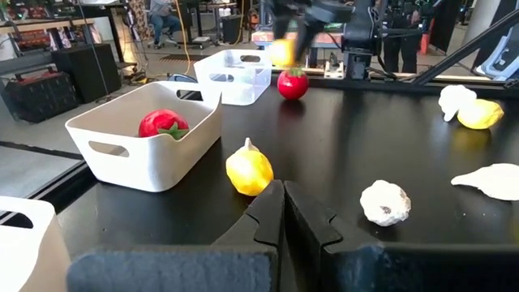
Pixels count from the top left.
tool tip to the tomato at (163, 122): 30 cm.
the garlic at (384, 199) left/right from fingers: 11 cm to the right.
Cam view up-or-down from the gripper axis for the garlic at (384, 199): Down.
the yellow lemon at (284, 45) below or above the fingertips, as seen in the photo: Above.
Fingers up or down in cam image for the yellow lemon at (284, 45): Up.
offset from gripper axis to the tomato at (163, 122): 15 cm to the left; 3 cm down.
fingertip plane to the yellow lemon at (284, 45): 39 cm.
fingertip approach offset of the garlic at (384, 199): 13 cm.
